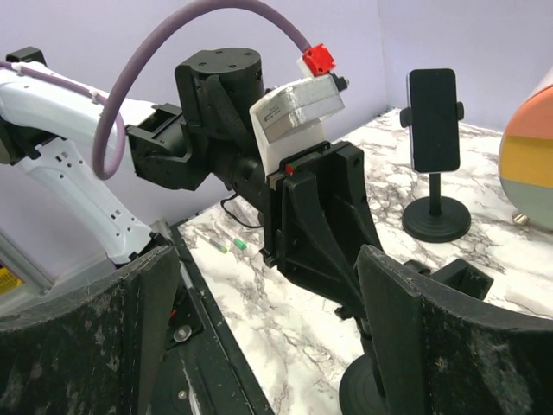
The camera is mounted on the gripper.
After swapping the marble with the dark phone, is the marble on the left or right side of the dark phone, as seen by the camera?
right
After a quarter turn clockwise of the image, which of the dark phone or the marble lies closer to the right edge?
the dark phone
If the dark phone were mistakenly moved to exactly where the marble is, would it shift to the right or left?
left
